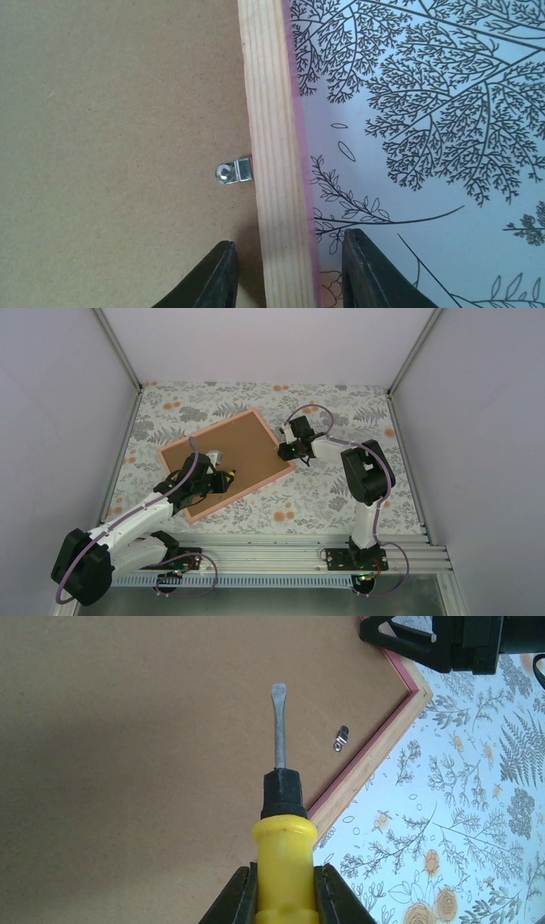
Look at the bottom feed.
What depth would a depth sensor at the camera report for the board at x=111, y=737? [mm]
About 172mm
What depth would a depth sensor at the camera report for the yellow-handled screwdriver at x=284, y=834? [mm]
About 88mm
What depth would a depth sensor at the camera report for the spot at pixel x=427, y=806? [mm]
About 288mm
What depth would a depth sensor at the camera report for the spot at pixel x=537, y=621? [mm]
About 200mm
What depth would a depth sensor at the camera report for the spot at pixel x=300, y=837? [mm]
About 89mm
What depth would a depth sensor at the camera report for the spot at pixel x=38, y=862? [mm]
About 148mm
